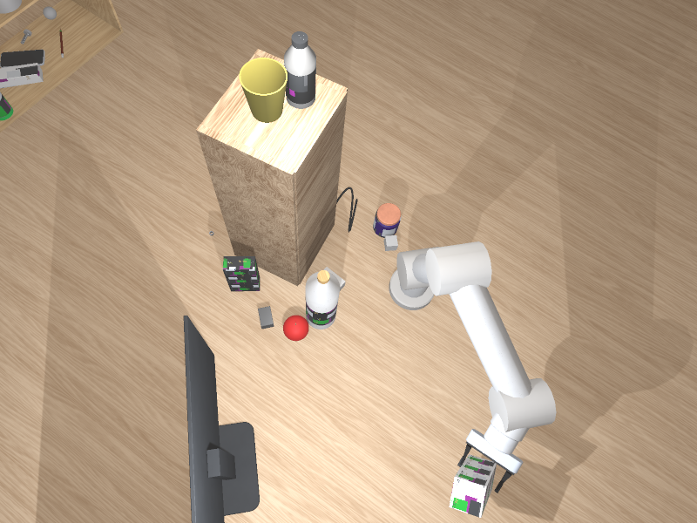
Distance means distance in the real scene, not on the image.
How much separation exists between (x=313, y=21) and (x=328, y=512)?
5.519 feet

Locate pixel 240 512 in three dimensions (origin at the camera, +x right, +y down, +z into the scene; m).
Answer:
(-0.273, 0.632, 1.350)

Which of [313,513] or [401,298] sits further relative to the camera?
[401,298]

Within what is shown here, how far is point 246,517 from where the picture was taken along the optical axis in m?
1.355

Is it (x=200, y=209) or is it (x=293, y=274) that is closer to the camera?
(x=293, y=274)

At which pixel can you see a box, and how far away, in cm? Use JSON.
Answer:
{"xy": [473, 485], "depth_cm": 116.8}

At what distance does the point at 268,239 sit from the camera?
1389mm

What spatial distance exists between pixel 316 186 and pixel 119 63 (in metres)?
1.100

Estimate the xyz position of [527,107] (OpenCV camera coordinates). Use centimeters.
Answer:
(64.6, -55.4, 193.7)

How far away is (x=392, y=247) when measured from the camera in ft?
5.436

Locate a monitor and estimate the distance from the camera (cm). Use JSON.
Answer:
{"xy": [207, 438], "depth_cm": 118.5}

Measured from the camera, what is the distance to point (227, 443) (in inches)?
55.56

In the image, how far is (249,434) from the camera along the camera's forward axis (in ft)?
4.670

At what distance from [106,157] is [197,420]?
1038mm

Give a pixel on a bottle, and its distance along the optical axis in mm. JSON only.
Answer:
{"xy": [301, 71], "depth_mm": 1008}

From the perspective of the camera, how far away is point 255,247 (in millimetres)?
1485

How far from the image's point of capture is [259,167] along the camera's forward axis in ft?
3.541

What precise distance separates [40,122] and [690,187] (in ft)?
7.225

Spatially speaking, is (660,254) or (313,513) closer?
(313,513)

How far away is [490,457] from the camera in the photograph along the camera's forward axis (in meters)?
1.243
